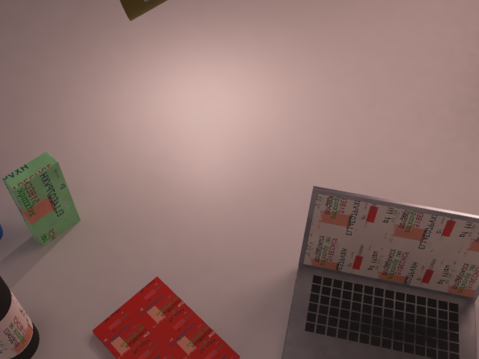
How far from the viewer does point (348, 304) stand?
0.999 meters

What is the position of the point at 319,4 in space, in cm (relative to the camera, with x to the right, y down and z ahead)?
(22.8, -49.6, 157.5)

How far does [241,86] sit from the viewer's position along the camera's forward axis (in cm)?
136.5

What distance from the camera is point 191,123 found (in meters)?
1.286

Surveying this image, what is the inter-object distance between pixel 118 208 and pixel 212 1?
0.735 meters

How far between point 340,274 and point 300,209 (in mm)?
167

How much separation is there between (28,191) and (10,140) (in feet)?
1.112

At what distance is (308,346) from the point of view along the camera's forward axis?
95.1 cm

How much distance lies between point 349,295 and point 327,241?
11.1 cm

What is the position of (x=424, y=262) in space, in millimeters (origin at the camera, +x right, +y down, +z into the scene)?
(324, 144, 970)

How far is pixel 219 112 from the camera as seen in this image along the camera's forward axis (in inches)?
51.53

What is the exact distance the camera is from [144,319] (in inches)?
38.52

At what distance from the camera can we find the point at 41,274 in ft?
3.421

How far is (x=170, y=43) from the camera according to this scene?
1464 mm

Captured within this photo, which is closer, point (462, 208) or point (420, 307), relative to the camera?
point (420, 307)

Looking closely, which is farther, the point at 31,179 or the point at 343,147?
the point at 343,147

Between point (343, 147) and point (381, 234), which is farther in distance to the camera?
point (343, 147)
